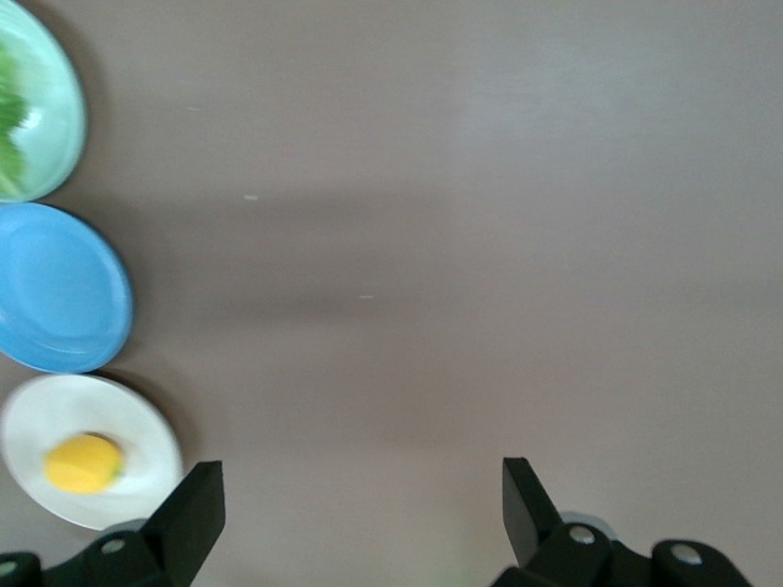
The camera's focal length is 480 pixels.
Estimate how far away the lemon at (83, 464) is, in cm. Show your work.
Actual size ≈ 6.7 cm
Edge pixels: (83, 434), (83, 493)
Size in pixels = 493 - 434 = 59 px
Distance from the camera = focal length · actual size / size in pixels = 480 · 6.7 / 59 = 54.5 cm
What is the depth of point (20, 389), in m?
0.590
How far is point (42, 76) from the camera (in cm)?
46.3
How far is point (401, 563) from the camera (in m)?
0.615
